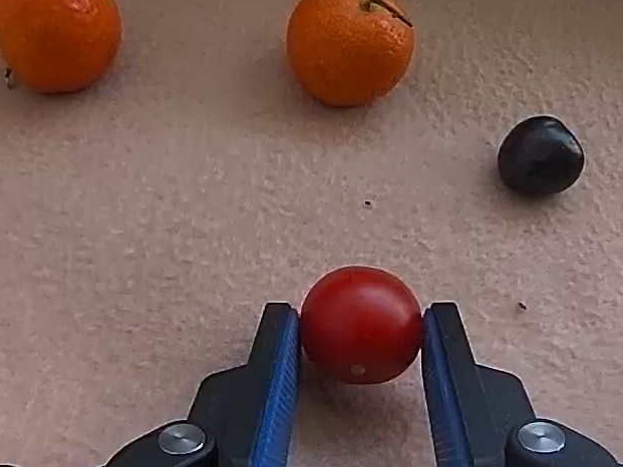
<question>Rotate the picture so its left edge becomes the top. Is the small red tomato seen at <359, 325> now above or below the dark cherry seen at <540, 154>?</question>
<answer>Above.</answer>
<question>If the image is turned a quarter turn counterclockwise, does the small red tomato seen at <359, 325> end up higher or lower than the dark cherry seen at <540, 154>?</question>
<answer>Lower.</answer>
